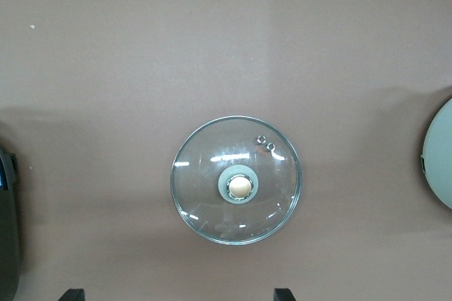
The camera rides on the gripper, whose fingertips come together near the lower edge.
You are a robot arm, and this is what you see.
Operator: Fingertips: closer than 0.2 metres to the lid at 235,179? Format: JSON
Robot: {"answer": false}
